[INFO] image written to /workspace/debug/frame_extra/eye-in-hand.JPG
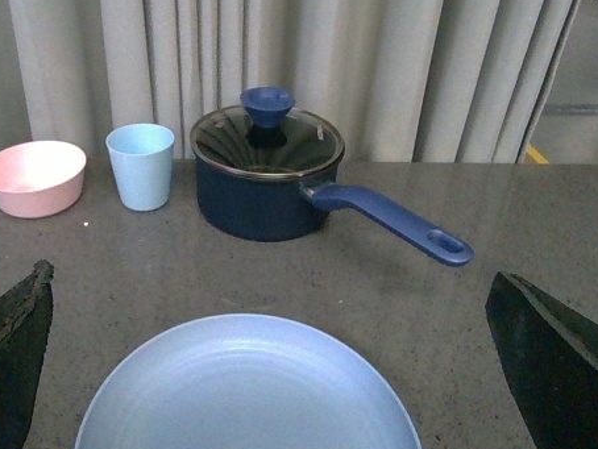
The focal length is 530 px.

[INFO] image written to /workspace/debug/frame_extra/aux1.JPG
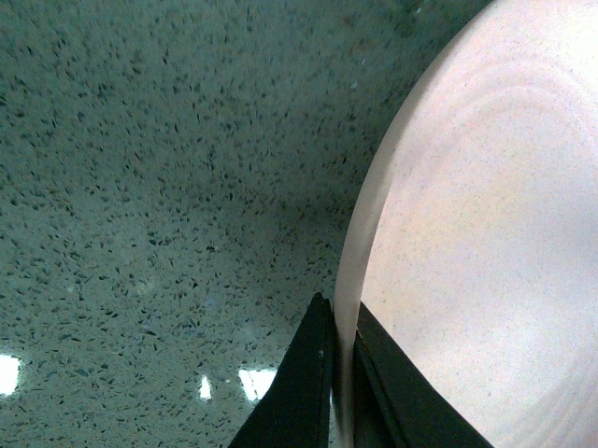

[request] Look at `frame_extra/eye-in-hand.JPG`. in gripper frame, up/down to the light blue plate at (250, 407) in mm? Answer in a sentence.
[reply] Move 267 mm down.
